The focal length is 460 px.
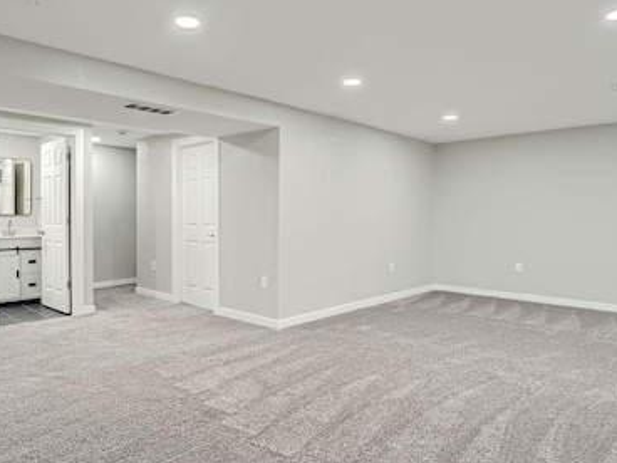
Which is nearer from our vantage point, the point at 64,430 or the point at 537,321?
the point at 64,430

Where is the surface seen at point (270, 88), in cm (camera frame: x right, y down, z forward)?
(-36, -131, 410)

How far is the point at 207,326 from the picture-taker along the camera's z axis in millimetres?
4827

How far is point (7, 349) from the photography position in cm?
385

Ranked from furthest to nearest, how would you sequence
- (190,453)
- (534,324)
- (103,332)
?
1. (534,324)
2. (103,332)
3. (190,453)

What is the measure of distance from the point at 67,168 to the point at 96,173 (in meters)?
2.01

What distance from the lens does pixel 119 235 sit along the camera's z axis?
289 inches

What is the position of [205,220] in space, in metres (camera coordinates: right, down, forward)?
(-1.33, -0.14, 5.72)

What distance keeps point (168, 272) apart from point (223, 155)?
6.42ft

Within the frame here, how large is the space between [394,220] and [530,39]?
3.68m

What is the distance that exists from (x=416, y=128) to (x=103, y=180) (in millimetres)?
4911

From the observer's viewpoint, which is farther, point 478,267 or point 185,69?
point 478,267

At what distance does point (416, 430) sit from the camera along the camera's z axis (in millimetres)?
2640

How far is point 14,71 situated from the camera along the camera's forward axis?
279 cm

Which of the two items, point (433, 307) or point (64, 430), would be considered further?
point (433, 307)

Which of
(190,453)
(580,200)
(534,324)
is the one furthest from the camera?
(580,200)

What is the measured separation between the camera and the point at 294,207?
4972 millimetres

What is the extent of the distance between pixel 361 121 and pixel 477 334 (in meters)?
2.80

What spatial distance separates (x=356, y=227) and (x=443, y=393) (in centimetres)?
293

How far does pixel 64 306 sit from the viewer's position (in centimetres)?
524

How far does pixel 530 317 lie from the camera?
5.60m

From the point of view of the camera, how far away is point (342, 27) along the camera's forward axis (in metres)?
2.80

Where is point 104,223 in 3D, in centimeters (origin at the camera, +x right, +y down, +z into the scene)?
(-332, -13, 717)
